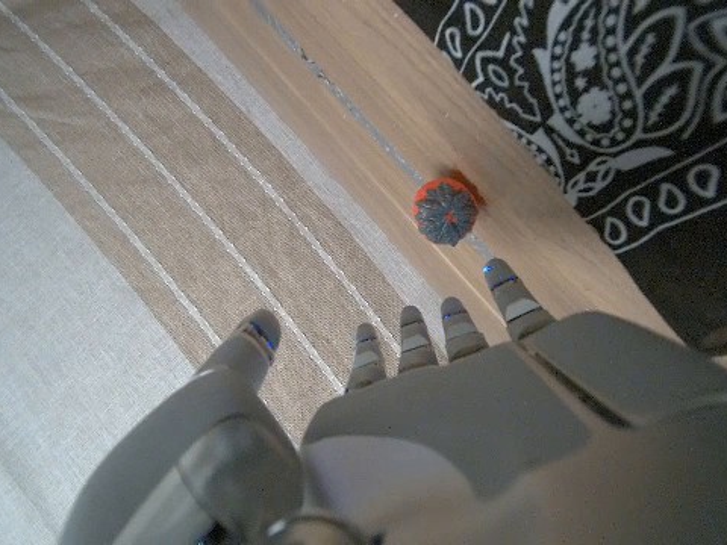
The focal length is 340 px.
In terms of distance from the camera, does the spot at x=283, y=38 exceed the spot at x=156, y=397? Answer yes or no.
=> no
Depth of the spot at x=706, y=326 from the viewer? (in cm)
=> about 12.6cm
Is the spot at x=447, y=153 at a shallower depth than the spot at x=227, y=124? Answer yes or no.
=> yes
how about the spot at x=670, y=267, is it farther than 30cm from the camera
Answer yes or no.
=> no
Measure the straight-line distance from the spot at x=670, y=267 to the spot at x=447, y=153. (in cm)
=> about 13.1cm
What is the distance between the camera and the spot at x=388, y=224? (in cm)
=> about 47.9cm
